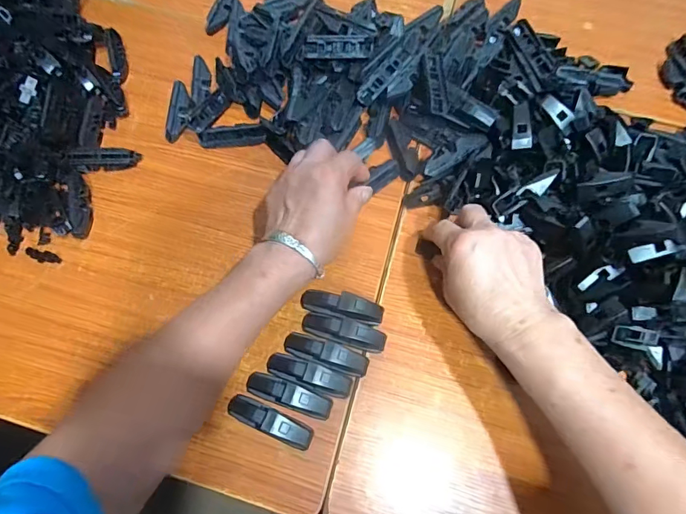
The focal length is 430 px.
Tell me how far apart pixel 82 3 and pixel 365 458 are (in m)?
0.652

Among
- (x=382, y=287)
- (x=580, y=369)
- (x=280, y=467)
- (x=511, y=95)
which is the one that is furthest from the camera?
(x=511, y=95)

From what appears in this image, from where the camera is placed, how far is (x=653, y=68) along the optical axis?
56.7cm

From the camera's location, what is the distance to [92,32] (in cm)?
51.9

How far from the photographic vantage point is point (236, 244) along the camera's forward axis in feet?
1.428

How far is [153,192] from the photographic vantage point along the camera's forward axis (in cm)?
45.6

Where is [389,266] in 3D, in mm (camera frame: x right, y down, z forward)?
(45, 11, 433)

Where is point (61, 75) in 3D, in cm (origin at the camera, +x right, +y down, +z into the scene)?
(-30.2, -19.4, 45.2)

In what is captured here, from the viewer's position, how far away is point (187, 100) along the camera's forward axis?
0.488 metres

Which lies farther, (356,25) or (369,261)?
(356,25)

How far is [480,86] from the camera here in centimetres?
48.1

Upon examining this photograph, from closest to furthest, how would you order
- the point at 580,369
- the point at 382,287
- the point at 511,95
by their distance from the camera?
the point at 580,369, the point at 382,287, the point at 511,95

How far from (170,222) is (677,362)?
0.492m

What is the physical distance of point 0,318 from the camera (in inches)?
15.23

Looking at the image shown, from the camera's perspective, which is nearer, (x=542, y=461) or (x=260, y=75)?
(x=542, y=461)

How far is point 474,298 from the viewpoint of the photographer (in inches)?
13.26

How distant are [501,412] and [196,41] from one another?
0.558 meters

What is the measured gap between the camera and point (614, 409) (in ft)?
0.917

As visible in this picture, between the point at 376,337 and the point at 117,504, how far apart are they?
23.3cm

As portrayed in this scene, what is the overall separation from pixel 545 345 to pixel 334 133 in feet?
0.958

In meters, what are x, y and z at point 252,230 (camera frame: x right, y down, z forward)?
(-0.094, -0.026, 0.441)

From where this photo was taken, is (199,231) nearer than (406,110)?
Yes

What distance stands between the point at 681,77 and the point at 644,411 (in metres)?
0.446
